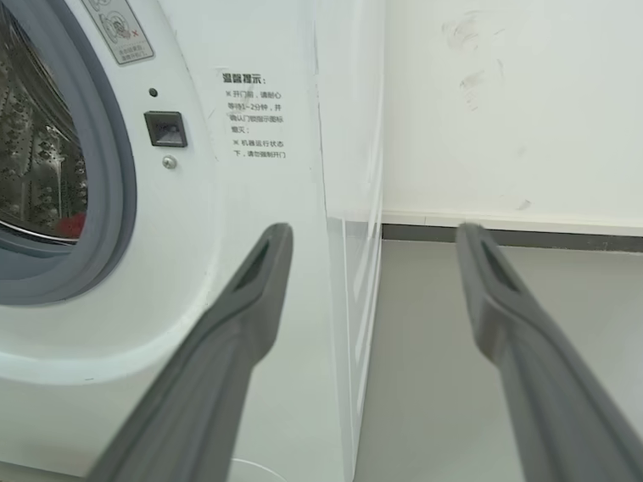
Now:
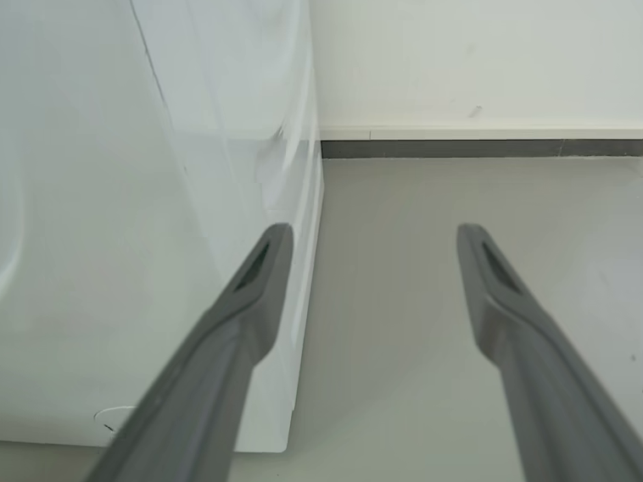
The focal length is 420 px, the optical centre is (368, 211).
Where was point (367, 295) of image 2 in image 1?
[421, 373]
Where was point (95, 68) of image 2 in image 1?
[291, 211]
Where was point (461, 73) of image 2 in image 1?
[512, 172]
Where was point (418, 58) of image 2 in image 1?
[473, 158]
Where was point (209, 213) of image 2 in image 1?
[335, 304]
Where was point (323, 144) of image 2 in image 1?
[383, 226]
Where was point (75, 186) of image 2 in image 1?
hidden
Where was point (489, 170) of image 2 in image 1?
[537, 260]
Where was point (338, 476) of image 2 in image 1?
out of view
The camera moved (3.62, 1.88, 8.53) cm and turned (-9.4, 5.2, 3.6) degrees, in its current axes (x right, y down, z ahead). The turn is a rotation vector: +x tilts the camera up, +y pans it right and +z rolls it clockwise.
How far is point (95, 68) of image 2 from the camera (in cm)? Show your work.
In image 1: (291, 211)
Lens distortion: small
Without the rotation = (291, 211) rotated by (9.4, -5.2, -3.6) degrees = (247, 147)
Parallax in x = 247 − 95 = 152 px
Pixels from centre = 247 − 368 = -121 px
Depth = (focal length × move right − pixels from centre × move ahead) ÷ parallax = (420 × 3.62 − (-121) × 8.53) ÷ 152 = (1520.4 − (-1032.13)) ÷ 152 = 2552.53 ÷ 152 = 16.8 cm
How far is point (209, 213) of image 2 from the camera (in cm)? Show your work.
In image 1: (335, 304)
Lens distortion: small
Without the rotation = (335, 304) rotated by (9.4, -5.2, -3.6) degrees = (301, 237)
Parallax in x = 301 − 209 = 92 px
Pixels from centre = 301 − 368 = -67 px
Depth = (focal length × move right − pixels from centre × move ahead) ÷ parallax = (420 × 3.62 − (-67) × 8.53) ÷ 92 = (1520.4 − (-571.51)) ÷ 92 = 2091.91 ÷ 92 = 22.7 cm
